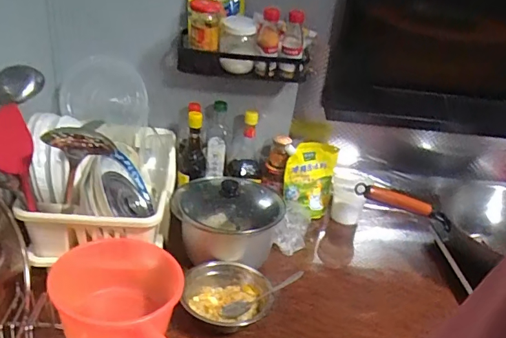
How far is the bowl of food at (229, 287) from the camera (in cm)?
86.8
